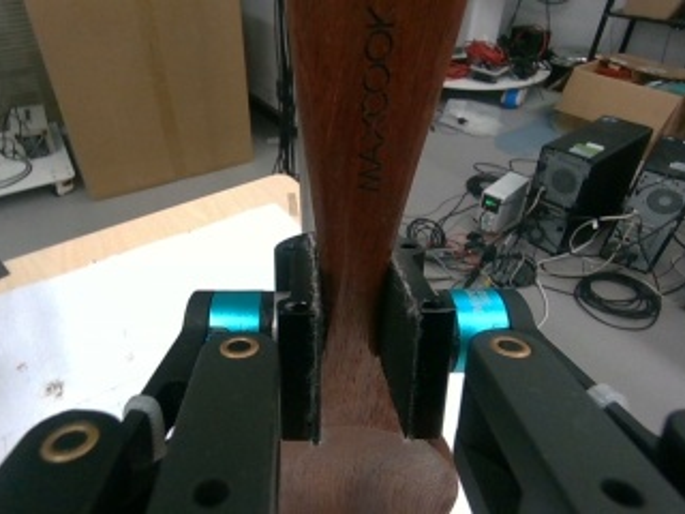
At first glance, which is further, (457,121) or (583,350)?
(457,121)

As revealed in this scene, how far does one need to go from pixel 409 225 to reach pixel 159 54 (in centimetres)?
112.1

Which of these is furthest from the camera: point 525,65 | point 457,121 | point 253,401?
point 525,65

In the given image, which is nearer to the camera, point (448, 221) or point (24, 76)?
point (448, 221)

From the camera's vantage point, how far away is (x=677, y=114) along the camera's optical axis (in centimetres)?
211.4

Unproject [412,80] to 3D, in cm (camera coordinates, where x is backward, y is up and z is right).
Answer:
(-6.3, 2.4, 0.9)

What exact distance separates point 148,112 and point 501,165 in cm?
156.6

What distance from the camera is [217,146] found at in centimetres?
198.8

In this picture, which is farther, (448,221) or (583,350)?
(448,221)

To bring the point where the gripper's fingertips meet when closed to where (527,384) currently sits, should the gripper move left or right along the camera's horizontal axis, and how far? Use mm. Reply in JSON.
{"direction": "right", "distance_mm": 26}

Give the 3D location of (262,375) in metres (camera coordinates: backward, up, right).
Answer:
(-0.060, -0.016, -0.011)

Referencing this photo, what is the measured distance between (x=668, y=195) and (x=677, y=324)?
0.377 metres

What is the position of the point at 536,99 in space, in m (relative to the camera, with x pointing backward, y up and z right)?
(-2.902, 0.945, 1.152)

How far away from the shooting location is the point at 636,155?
5.369 feet

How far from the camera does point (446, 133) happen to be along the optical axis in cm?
250.2

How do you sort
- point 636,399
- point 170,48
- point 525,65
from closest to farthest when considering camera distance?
point 636,399 < point 170,48 < point 525,65

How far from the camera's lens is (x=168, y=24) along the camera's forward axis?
1.620m

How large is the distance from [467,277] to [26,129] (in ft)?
6.331

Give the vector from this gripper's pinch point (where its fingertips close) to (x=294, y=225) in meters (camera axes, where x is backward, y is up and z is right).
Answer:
(-0.529, 0.049, -0.066)

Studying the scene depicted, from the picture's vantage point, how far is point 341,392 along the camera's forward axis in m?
0.103

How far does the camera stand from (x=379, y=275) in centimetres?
8.9

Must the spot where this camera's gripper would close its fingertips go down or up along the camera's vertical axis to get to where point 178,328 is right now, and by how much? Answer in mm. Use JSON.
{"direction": "down", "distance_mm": 71}

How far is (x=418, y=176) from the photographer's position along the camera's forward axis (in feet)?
6.984

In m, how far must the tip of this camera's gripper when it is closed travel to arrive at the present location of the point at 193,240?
0.533

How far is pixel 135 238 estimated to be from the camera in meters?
0.622

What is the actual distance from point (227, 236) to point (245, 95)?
1489 millimetres

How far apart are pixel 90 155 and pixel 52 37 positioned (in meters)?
0.431
